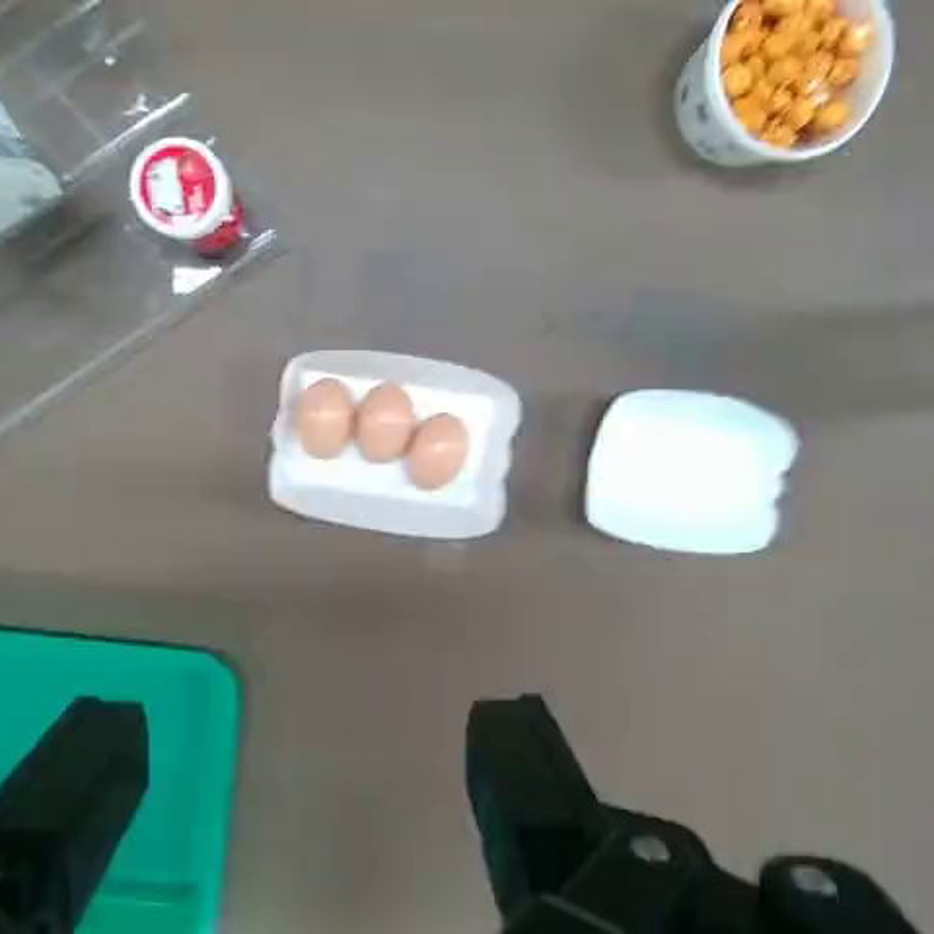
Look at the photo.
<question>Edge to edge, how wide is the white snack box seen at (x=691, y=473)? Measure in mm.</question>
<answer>151 mm.</answer>
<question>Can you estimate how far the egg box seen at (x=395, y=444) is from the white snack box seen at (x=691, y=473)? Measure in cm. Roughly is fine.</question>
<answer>22 cm.</answer>
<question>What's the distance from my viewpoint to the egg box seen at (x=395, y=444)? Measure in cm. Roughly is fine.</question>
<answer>54 cm.</answer>
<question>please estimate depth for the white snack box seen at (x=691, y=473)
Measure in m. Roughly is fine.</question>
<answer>0.56 m.</answer>
